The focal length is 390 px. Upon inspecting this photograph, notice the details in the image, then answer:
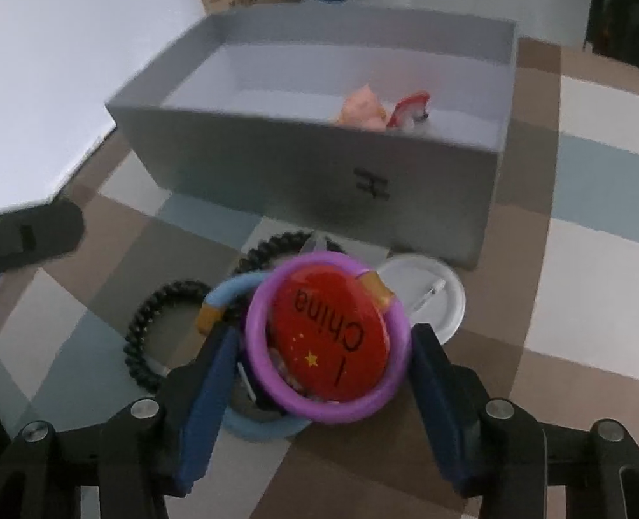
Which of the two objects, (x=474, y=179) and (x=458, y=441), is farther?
(x=474, y=179)

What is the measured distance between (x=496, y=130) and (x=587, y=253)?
0.078 m

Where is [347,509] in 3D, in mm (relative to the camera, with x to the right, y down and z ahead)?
(9, 84, 112)

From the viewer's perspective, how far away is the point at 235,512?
11.7 centimetres

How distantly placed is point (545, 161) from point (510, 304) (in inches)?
3.24

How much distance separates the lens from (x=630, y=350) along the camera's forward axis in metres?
0.112

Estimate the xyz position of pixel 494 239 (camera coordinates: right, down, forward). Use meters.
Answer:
(0.073, -0.007, 0.153)

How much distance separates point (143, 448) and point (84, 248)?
6.94 inches

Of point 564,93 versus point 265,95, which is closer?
point 564,93

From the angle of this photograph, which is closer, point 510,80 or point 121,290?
point 510,80

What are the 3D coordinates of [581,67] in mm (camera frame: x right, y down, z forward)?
(180, -127, 200)

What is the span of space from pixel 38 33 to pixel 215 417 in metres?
1.036

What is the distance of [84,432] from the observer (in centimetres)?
7.3

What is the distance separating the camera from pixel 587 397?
0.110m

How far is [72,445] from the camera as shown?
0.222ft

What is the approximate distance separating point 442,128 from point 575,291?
10.5 centimetres

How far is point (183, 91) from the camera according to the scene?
8.24 inches

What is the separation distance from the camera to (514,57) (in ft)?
0.395

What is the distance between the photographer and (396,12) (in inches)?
6.31

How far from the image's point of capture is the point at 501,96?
167mm

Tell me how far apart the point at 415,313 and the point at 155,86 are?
0.178 m

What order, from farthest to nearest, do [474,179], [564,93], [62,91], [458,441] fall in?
1. [62,91]
2. [564,93]
3. [474,179]
4. [458,441]

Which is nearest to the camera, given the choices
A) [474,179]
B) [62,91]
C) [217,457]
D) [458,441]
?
[458,441]
